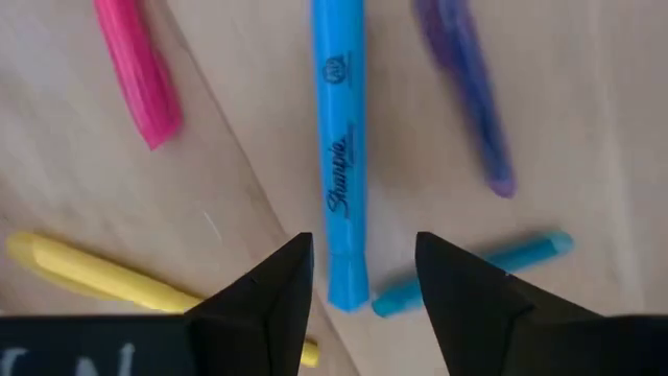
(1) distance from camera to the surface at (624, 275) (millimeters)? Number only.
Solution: 157
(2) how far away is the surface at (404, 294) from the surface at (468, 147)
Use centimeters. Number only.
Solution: 6.9
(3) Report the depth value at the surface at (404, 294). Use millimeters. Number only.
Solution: 150
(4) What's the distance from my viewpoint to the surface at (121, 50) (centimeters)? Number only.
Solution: 11.5
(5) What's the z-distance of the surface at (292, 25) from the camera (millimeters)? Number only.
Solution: 121
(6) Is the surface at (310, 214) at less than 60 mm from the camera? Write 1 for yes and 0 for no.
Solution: 0
